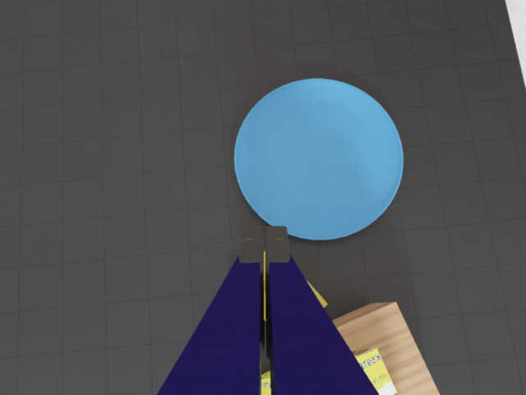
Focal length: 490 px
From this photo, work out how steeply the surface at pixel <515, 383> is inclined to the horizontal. around 0°
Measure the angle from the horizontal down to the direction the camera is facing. around 77°
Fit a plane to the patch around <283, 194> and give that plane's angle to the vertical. around 90°
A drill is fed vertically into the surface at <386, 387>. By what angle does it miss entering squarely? around 22°
